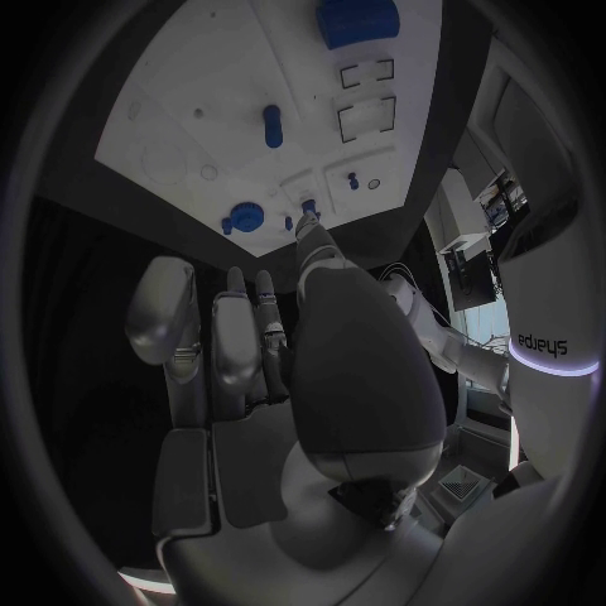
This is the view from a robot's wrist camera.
The range from the camera to the spot at pixel (173, 147) is 134 millimetres.
A straight line from the spot at pixel (298, 172) to the spot at pixel (410, 163) would be 190 millimetres long.
The z-distance from the camera to the spot at pixel (216, 263) is 423 millimetres.
From the lens, the spot at pixel (198, 224) is about 272 millimetres away.
The segment joining the spot at pixel (216, 263) and the spot at pixel (173, 147) has a length of 305 millimetres.
In the depth comparison of the spot at pixel (298, 172) and the spot at pixel (270, 207), the closer one is the spot at pixel (298, 172).
